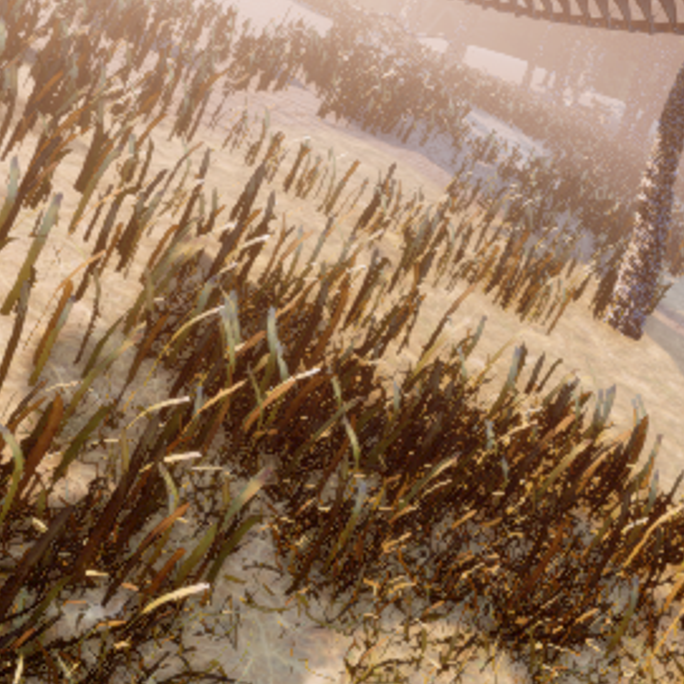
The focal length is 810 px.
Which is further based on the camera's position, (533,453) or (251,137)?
(251,137)

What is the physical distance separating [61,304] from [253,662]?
301 cm

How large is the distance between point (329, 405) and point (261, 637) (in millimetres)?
2545

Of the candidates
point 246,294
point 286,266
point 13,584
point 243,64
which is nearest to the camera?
point 13,584

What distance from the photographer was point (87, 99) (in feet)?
38.7

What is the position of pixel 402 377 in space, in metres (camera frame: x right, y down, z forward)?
(0.75, 0.34, 9.50)

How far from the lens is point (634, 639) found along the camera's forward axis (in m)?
7.66

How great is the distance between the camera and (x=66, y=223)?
9456 mm

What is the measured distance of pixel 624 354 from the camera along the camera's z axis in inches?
568

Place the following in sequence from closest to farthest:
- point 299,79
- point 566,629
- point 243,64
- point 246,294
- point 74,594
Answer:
point 74,594 → point 566,629 → point 246,294 → point 243,64 → point 299,79

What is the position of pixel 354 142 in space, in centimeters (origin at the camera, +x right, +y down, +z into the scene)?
(32, -465, 1853)

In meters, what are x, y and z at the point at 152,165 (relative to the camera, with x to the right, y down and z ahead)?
(-2.60, -2.59, 11.98)

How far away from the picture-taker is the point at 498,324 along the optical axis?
506 inches

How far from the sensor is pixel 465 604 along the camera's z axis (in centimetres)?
661

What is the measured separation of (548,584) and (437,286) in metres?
6.25

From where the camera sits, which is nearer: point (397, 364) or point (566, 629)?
point (566, 629)

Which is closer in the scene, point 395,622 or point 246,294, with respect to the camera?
point 395,622

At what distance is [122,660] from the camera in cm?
549

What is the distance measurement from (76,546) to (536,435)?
220 inches

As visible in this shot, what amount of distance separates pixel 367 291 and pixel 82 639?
598cm

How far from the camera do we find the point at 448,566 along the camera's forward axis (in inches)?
295

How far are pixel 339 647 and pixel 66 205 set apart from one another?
593 centimetres

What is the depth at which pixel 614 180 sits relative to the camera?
130ft
